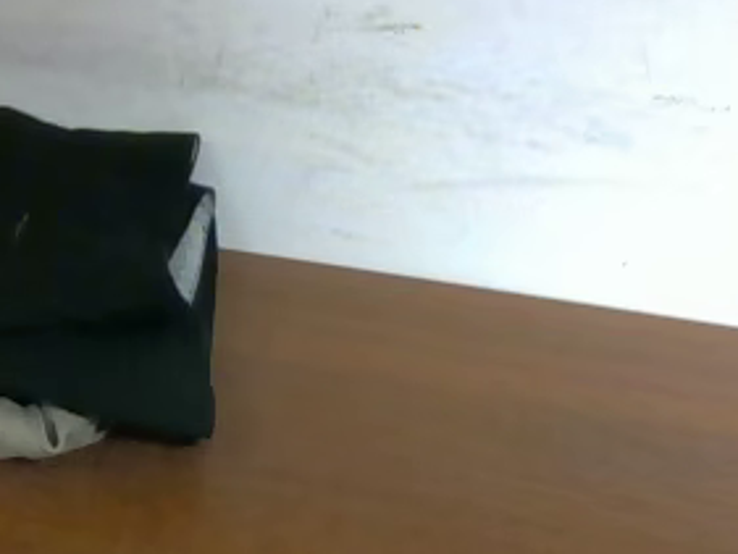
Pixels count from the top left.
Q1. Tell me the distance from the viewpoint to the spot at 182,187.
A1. 21.9 inches, roughly.

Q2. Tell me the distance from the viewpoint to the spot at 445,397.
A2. 19.2 inches, roughly.

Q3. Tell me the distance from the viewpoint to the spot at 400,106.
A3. 23.2 inches, roughly.

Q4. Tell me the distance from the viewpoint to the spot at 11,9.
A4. 22.6 inches, roughly.

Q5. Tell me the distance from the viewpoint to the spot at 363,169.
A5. 23.9 inches, roughly.

